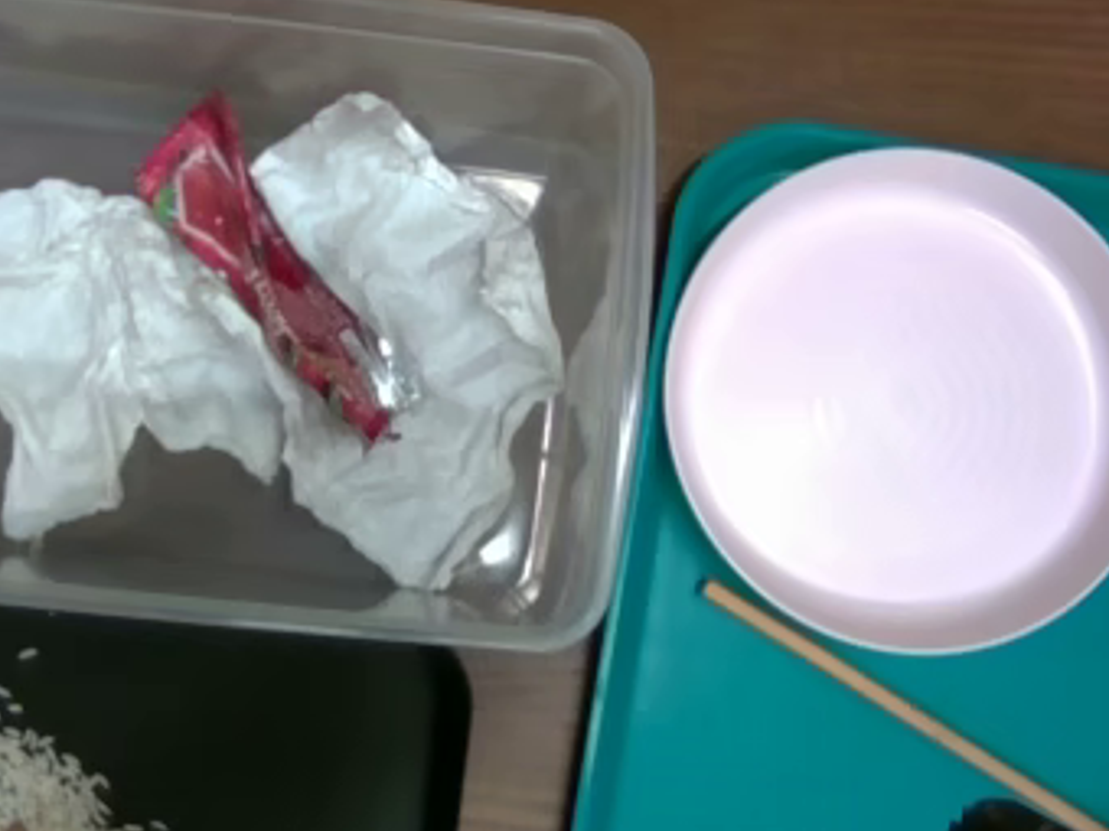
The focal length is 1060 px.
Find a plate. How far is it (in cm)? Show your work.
Position in the image: (914, 363)
Edges: (916, 151), (916, 650)
Size in the image = 650 - 151 = 499 px
Physical size: about 18.8 cm
Distance from the camera = focal length * physical size / size in the image = 1060 * 18.8 / 499 = 39.9 cm
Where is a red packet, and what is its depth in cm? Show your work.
Position in the image: (197, 187)
Edges: (174, 136), (378, 438)
Size in the image = sqrt((378 - 174)^2 + (438 - 136)^2) = 364 px
Physical size: about 12.6 cm
Distance from the camera = focal length * physical size / size in the image = 1060 * 12.6 / 364 = 36.7 cm
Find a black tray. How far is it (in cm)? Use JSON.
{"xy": [278, 741], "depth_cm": 39.2}
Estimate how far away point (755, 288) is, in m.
0.408
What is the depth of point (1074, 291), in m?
0.407
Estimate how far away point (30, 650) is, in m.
0.392
